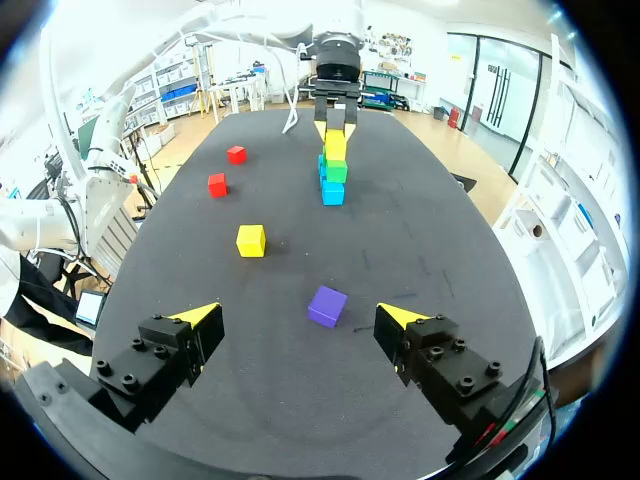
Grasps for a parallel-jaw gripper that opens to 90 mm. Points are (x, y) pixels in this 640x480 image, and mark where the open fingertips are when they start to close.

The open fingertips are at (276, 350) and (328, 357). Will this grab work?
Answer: No

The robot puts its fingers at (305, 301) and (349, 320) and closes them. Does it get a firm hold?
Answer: Yes

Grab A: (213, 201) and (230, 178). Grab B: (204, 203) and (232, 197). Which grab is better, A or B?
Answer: A

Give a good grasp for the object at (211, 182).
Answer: [[206, 191], [233, 185]]

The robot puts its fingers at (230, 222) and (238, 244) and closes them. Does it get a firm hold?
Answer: No

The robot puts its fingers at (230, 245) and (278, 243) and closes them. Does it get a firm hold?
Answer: Yes

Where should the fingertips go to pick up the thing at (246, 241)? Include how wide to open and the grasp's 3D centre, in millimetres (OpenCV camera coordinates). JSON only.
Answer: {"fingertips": [[234, 246], [272, 245]], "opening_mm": 52, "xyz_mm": [-70, 17, 271]}

